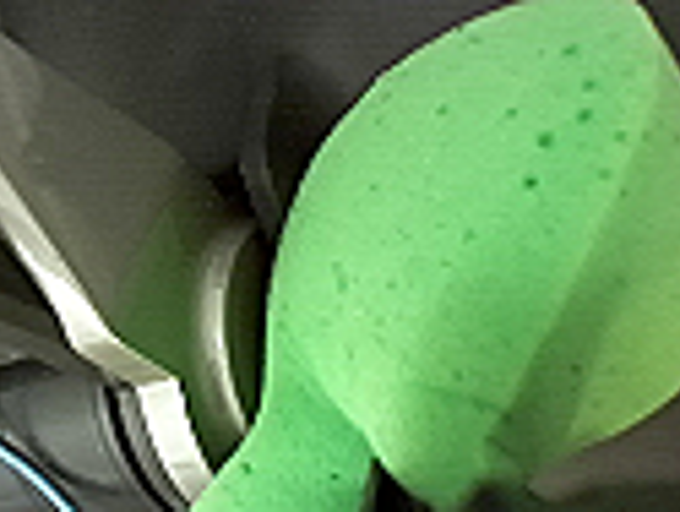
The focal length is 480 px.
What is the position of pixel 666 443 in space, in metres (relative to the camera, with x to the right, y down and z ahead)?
(0.129, 0.074, 0.185)

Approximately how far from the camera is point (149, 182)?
147mm

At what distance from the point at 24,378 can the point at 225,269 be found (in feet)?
0.271

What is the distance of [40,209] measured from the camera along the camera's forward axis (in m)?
0.118

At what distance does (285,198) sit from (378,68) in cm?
6.8

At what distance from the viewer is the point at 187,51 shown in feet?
0.833

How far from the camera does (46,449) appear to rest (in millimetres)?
162

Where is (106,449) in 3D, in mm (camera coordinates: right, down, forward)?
(-75, 62, 152)

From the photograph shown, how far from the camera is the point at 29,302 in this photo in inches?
4.68

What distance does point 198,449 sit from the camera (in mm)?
138

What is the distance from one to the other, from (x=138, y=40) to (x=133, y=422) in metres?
0.219

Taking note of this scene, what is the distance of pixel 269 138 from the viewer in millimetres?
178

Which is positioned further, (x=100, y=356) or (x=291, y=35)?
(x=291, y=35)

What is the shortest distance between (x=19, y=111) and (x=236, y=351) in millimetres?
88

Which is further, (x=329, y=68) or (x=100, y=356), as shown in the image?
(x=329, y=68)

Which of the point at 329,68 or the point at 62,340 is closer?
the point at 62,340

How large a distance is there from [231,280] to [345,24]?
116mm

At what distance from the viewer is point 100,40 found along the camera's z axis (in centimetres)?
28.1

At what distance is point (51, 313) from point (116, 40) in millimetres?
214

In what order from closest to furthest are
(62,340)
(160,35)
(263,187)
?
(62,340)
(263,187)
(160,35)

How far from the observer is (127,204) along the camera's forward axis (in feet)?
0.454

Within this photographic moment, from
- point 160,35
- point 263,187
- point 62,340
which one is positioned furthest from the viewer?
point 160,35

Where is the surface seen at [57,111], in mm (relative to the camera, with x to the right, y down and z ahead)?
(-77, -39, 129)
